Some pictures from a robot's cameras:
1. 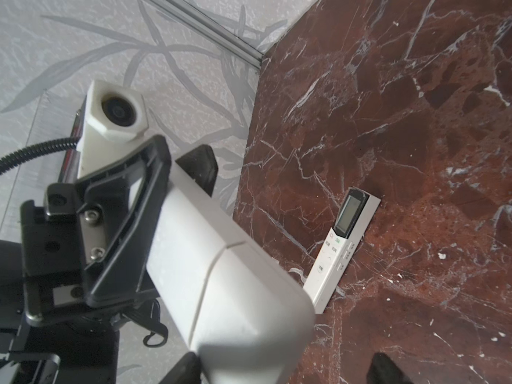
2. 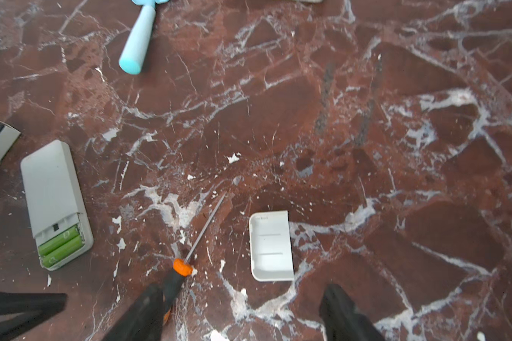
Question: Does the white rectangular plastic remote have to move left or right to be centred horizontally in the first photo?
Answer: left

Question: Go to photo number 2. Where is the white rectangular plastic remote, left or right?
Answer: left

